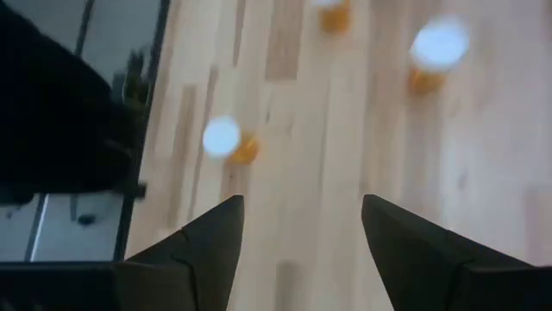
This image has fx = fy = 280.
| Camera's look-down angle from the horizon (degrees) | 69 |
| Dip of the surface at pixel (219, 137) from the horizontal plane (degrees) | 6 |
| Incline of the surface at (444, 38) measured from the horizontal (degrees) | 2 |
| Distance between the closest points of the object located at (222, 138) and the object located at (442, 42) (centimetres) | 17.9 |
